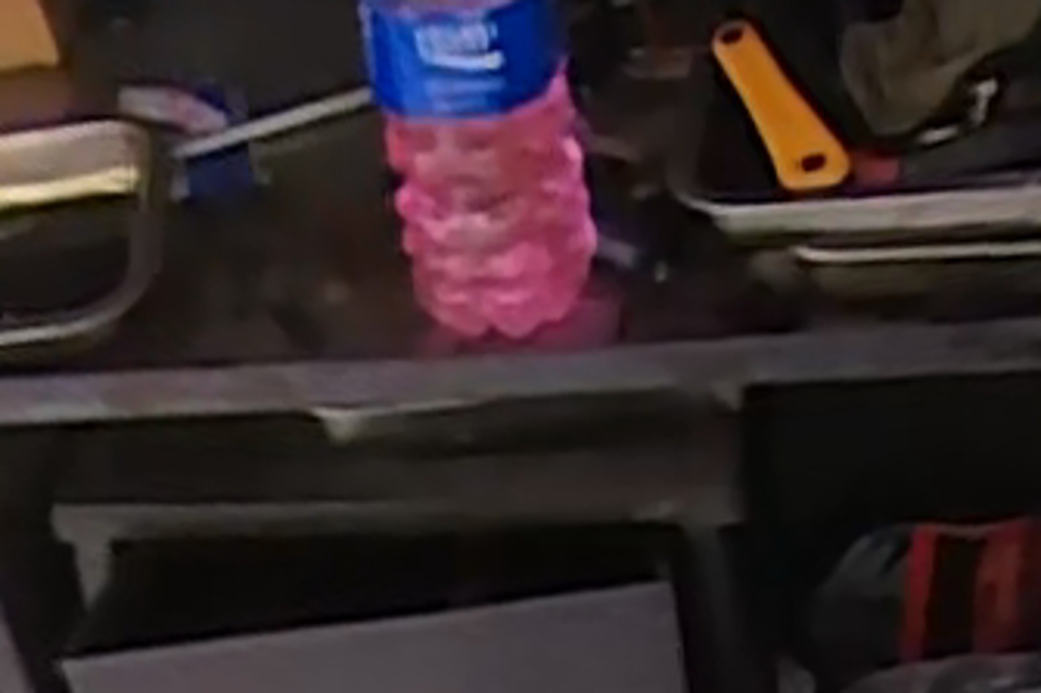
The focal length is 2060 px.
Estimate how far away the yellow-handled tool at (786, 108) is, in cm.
93.6
